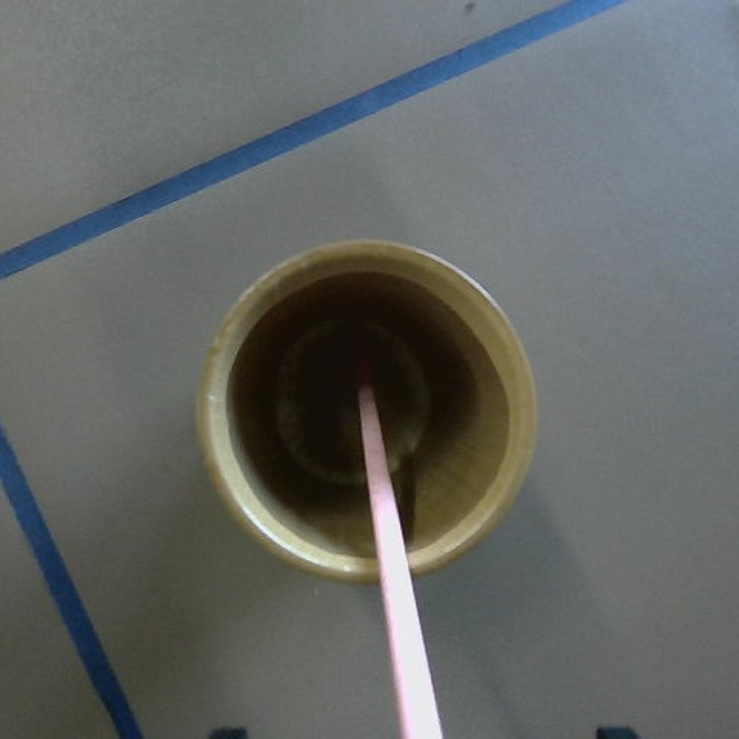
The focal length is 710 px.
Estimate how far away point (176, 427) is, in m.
0.298
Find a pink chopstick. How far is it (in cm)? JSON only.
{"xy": [410, 665], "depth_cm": 13.7}
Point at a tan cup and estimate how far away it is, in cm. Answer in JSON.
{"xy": [277, 404], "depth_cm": 28.6}
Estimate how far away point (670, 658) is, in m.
0.300
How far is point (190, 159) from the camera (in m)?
0.301
